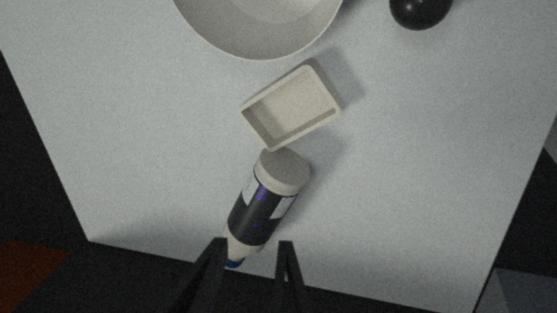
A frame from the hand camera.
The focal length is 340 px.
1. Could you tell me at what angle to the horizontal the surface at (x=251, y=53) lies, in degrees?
82
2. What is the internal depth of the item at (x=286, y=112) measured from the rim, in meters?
0.017
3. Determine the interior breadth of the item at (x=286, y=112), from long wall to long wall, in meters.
0.046
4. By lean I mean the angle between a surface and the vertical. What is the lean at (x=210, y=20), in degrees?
16
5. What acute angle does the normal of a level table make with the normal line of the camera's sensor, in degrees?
37
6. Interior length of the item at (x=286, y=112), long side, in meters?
0.079
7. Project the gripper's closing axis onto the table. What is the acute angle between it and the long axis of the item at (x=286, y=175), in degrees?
67
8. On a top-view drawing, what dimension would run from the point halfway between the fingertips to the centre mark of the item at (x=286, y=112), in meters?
0.081
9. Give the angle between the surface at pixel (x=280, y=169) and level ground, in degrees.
90
